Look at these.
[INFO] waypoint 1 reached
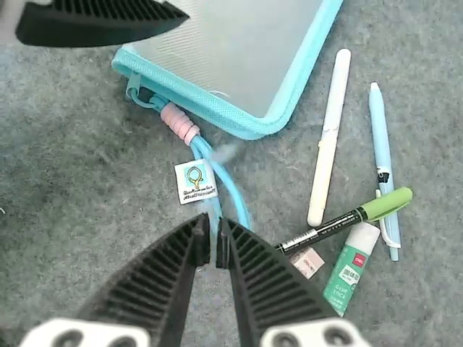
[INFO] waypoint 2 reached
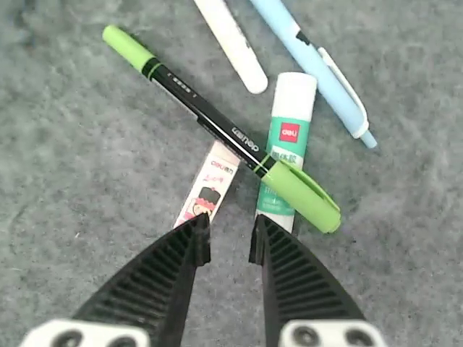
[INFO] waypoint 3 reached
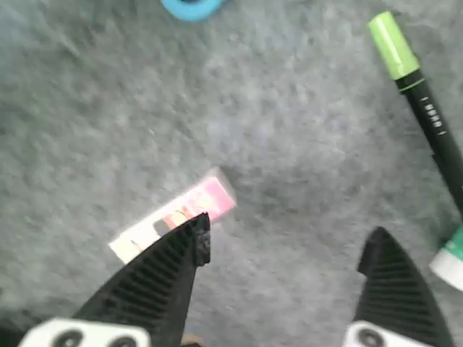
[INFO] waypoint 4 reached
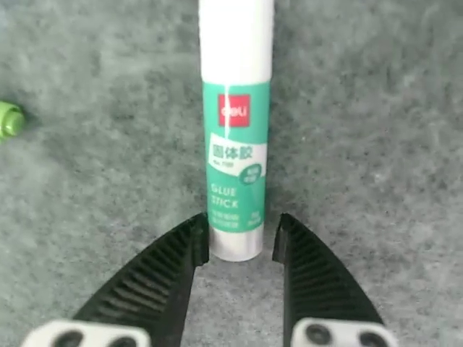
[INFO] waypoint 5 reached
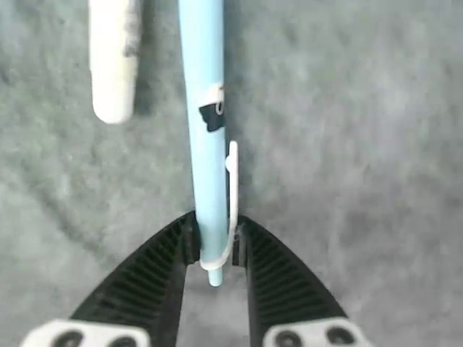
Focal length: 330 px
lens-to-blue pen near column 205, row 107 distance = 9.1 cm
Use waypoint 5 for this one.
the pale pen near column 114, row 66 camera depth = 9.2 cm
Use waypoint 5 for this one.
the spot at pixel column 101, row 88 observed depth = 9.5 cm
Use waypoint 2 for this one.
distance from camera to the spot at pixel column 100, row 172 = 16.2 cm
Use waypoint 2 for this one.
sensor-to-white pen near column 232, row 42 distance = 15.8 cm
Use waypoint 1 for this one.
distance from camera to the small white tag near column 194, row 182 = 24.3 cm
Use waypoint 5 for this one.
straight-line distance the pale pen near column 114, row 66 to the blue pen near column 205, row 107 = 2.8 cm
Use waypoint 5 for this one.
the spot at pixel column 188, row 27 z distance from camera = 8.3 cm
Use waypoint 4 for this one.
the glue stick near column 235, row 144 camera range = 9.6 cm
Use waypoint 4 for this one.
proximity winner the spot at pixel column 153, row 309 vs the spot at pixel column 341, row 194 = The spot at pixel column 153, row 309
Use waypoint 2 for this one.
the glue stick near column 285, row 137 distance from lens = 15.8 cm
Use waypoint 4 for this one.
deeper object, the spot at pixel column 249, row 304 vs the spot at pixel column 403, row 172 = The spot at pixel column 249, row 304
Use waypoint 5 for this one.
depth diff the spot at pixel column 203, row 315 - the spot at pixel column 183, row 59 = 6.0 cm
